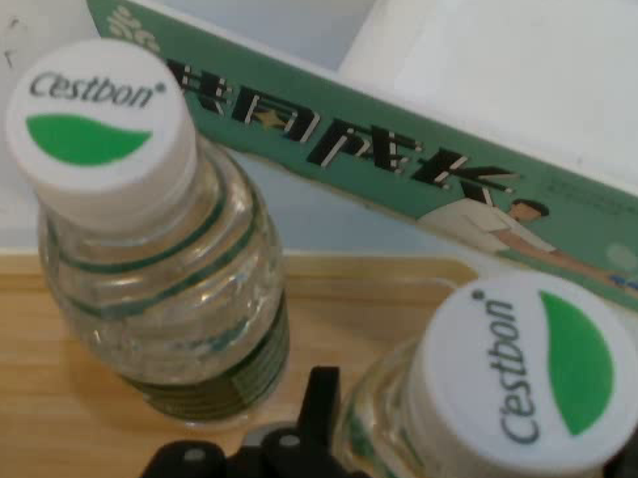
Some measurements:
- Camera-to-surface at (224, 3) range, in mm? Answer in JSON.
- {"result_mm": 334}
- How far back from the lens is the surface at (106, 464), in mm? Answer in JSON.
- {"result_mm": 299}
- As seen in the photo, which lies farther from the camera: the surface at (519, 185) or the surface at (435, 351)? Answer in JSON.
- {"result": "surface at (519, 185)"}
- Guess how far the surface at (225, 258) is from the lens. I need it in mm. Answer in JSON.
- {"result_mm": 177}
- If you stretched a string from the surface at (224, 3) straight to the surface at (435, 351), how long would it be, in mm? Answer in JSON.
- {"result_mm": 246}
- What depth does the camera see the surface at (108, 1) at, in mm? Answer in JSON.
- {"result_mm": 294}
- In three-dimensional space, how far apart are the surface at (233, 169) and the surface at (519, 185), in mm? Answer in JSON.
- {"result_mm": 133}
